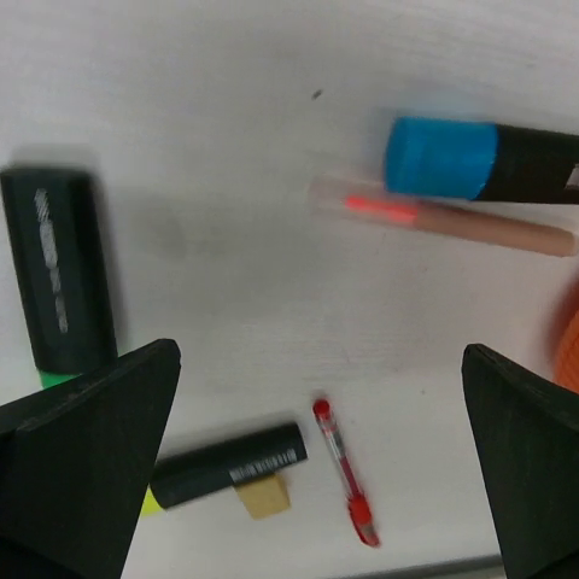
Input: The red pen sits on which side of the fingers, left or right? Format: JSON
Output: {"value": "right"}
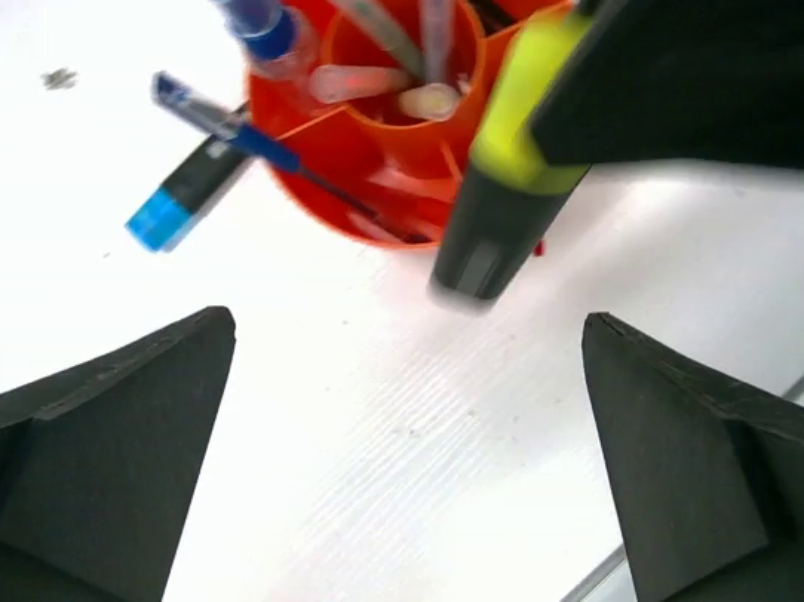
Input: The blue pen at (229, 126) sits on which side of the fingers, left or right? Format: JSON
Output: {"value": "left"}
